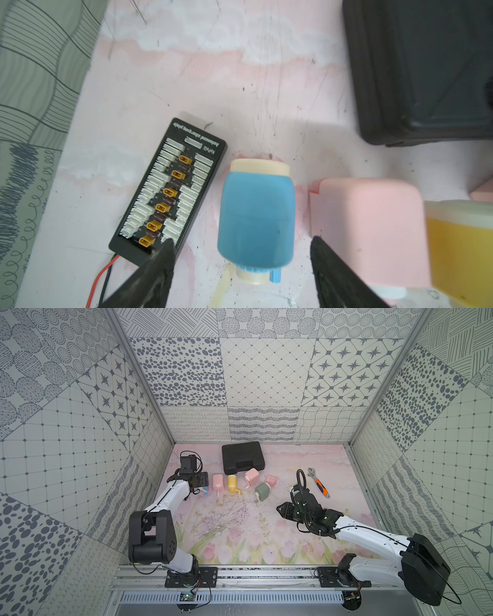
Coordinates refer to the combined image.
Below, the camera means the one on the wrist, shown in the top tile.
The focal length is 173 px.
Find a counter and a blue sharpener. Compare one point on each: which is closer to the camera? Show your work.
Counter: at (266, 93), depth ≈ 21.5 cm
Blue sharpener: at (256, 218), depth ≈ 11.1 cm
Depths: 11.1 < 21.5
Closer to the camera: blue sharpener
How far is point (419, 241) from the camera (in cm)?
11.2
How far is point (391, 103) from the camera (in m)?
0.151
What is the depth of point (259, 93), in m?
0.216
